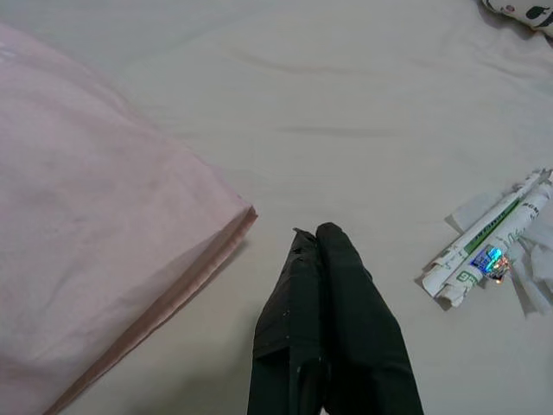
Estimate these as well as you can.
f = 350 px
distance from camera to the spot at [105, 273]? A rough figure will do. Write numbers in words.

Sixteen centimetres

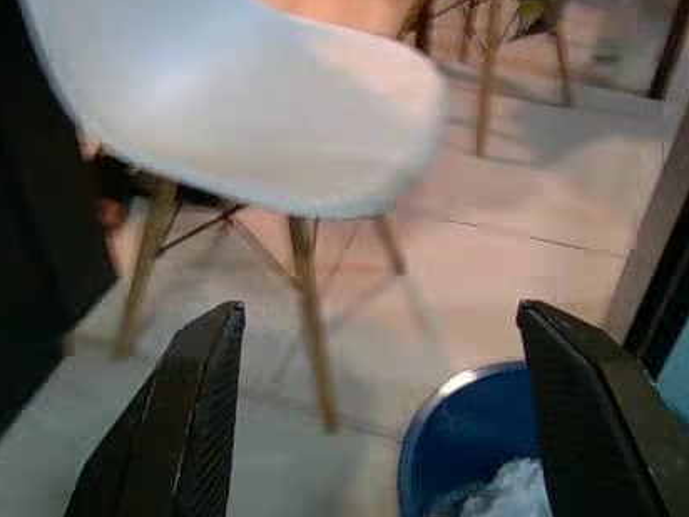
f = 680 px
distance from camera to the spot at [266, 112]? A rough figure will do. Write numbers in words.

Eighty-three centimetres

